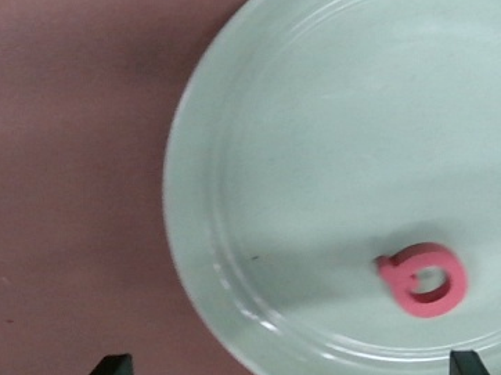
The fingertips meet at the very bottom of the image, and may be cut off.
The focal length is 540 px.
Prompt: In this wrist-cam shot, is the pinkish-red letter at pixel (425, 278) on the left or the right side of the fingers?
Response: Right, as far as I can tell.

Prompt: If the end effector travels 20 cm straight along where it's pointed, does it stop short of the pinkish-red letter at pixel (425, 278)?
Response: no

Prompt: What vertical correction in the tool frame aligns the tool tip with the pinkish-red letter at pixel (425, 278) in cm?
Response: 0.5 cm up.

